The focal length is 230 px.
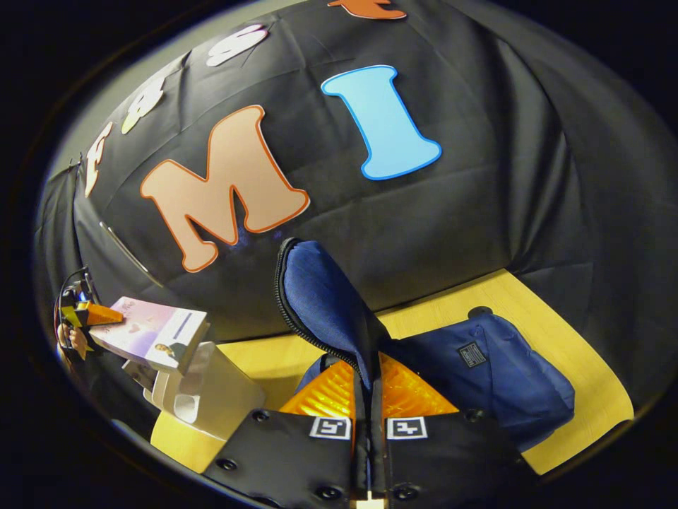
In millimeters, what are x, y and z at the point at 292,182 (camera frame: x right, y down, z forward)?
(-92, -155, 405)

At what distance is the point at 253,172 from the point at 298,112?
15.7 cm

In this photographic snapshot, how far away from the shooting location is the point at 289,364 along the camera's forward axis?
0.524 metres

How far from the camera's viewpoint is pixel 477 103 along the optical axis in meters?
0.297

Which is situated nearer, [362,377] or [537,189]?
[362,377]

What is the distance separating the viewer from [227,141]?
36.5 cm

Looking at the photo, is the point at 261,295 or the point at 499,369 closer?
the point at 499,369

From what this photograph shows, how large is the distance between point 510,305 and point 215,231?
66.9 cm

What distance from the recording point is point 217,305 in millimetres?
575

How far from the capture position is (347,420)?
65mm

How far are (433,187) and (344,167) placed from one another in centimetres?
17.6

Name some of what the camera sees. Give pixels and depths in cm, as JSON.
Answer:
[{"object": "bookshelf", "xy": [207, 396], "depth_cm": 26.4}, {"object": "schoolbag", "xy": [486, 375], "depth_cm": 22.7}, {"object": "bench", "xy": [556, 332], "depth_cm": 23.4}]

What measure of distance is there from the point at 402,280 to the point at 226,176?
46.3 centimetres

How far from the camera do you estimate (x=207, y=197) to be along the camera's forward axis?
1.364 feet

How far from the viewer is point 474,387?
0.221m

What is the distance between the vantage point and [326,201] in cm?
42.1

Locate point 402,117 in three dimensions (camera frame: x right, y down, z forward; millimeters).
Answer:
(107, -291, 338)

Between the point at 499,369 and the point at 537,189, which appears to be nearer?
the point at 499,369
